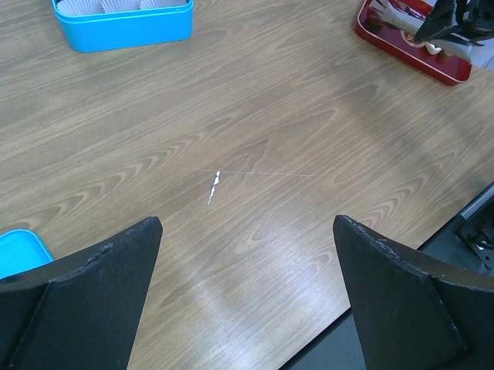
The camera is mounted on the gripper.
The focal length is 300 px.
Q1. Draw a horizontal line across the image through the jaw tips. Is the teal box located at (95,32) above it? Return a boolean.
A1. True.

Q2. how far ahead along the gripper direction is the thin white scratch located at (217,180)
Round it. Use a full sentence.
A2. To be level with the thin white scratch located at (217,180), the gripper must still advance 7 inches.

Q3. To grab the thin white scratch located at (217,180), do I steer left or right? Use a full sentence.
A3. The lateral correction needed for the thin white scratch located at (217,180) is to the left.

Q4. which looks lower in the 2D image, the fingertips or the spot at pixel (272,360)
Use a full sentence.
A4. The spot at pixel (272,360) is lower in the 2D image.

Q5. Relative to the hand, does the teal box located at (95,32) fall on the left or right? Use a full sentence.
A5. Aligning the TCP with the teal box located at (95,32) requires a shift to the left.

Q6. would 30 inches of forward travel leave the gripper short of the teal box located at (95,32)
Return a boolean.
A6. False

